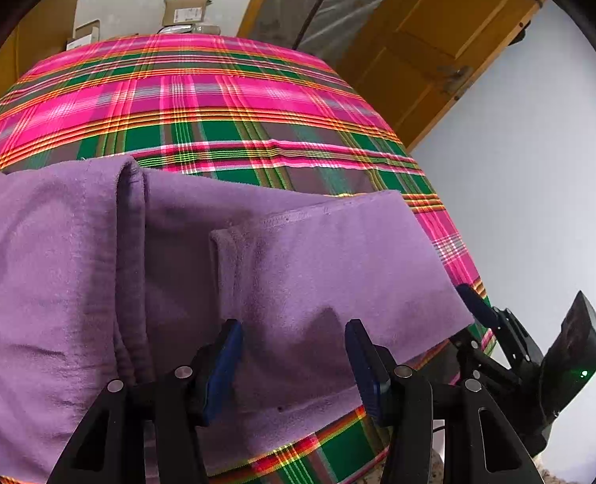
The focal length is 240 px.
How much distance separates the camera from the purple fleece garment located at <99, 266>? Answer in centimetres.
8 centimetres
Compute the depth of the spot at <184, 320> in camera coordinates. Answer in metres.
0.11 metres
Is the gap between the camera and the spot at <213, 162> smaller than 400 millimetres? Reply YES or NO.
YES
